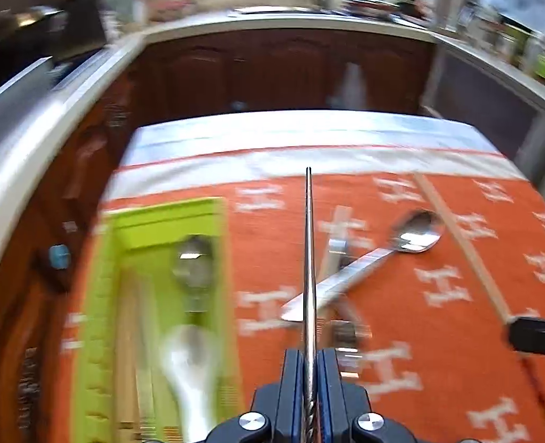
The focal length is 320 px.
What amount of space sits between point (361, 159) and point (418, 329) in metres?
0.264

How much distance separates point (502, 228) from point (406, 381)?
0.875 feet

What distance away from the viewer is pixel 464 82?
927 mm

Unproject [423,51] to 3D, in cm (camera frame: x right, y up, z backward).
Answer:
(57.0, 71.0, -106.6)

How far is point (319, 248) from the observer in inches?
12.57

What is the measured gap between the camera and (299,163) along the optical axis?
42.9cm

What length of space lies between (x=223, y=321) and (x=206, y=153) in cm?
29.6

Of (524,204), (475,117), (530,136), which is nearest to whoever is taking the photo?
(524,204)

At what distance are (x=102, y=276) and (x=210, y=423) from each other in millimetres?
156

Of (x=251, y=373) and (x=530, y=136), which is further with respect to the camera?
(x=530, y=136)

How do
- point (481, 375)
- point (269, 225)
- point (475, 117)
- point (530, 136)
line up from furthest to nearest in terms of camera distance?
point (475, 117)
point (530, 136)
point (269, 225)
point (481, 375)

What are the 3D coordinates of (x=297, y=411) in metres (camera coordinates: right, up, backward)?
(0.007, -0.054, -0.081)

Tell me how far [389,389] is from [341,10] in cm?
149.3

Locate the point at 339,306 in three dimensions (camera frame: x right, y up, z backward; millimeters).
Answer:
(57, -71, -263)

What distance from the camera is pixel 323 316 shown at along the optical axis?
257 millimetres

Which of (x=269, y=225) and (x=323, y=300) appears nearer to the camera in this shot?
(x=323, y=300)

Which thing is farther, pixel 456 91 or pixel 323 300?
pixel 456 91

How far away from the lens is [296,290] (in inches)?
11.13

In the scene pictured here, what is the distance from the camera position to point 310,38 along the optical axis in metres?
1.023

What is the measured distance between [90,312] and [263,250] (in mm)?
173

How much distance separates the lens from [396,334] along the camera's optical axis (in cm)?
24.7

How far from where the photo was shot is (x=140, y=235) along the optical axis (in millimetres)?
314

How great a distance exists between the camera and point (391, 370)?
22.4 centimetres
